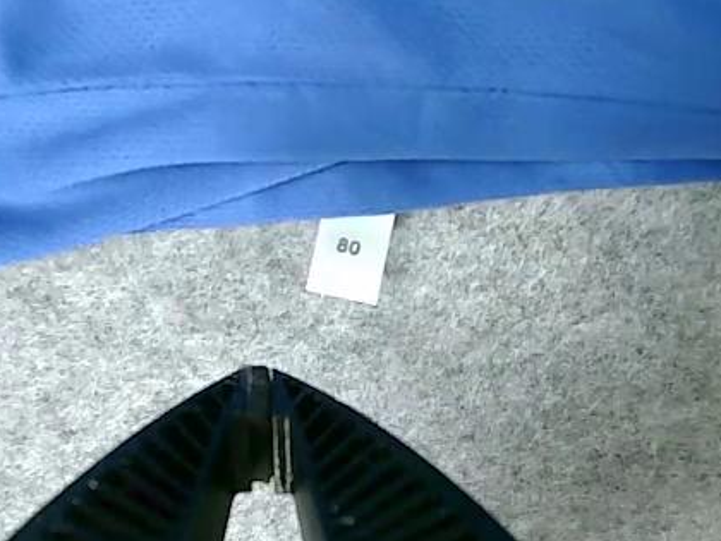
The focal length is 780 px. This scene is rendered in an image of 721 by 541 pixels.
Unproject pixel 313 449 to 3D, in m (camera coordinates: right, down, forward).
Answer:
(-0.007, 0.025, 0.109)

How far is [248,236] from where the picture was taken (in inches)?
6.11

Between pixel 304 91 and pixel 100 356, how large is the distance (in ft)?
0.249

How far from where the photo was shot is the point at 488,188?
0.149 m

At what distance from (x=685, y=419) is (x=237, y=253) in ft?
0.356

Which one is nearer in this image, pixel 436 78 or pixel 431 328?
pixel 436 78

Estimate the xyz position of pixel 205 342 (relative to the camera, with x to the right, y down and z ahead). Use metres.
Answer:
(-0.034, 0.016, 0.167)

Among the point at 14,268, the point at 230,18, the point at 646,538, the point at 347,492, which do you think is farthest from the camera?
the point at 646,538

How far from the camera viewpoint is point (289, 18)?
5.13 inches

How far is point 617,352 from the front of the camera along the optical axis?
174 millimetres

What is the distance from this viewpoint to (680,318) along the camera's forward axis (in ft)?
0.559

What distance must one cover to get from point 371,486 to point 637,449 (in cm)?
10.8

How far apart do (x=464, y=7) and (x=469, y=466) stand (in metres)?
0.107

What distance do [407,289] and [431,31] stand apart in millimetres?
54

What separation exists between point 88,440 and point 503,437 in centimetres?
9.6

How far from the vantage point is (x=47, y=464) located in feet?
0.591

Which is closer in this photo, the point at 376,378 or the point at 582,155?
the point at 582,155

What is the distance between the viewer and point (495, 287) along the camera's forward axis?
0.539 ft

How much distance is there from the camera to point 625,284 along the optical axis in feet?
0.543

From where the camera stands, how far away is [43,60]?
0.131 meters

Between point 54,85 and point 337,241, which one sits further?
point 337,241

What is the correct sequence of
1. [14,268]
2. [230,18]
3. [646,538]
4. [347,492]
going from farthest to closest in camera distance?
[646,538], [14,268], [230,18], [347,492]

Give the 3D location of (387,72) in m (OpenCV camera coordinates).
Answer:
(0.004, -0.034, 0.134)
